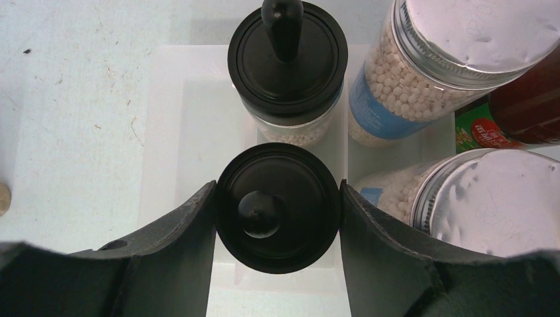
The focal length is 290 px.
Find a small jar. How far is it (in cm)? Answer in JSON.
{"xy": [455, 47], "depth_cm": 9.7}
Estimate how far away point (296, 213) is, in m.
0.13
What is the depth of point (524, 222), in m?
0.09
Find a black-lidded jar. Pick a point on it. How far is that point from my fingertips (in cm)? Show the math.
Where the fingertips would meet: at (279, 190), depth: about 14.9 cm
Black-lidded jar: at (288, 47), depth: about 12.7 cm
Ahead = object depth - fingertip depth = 12.7 - 14.9 = -2.2 cm
Right of the fingertips: about 0.5 cm
Down from the fingertips: about -6.6 cm
Straight-line distance = sqrt(ahead^2 + right^2 + down^2) = sqrt((-2.2)^2 + 0.5^2 + (-6.6)^2) = 7.0 cm
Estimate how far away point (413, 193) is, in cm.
10.9
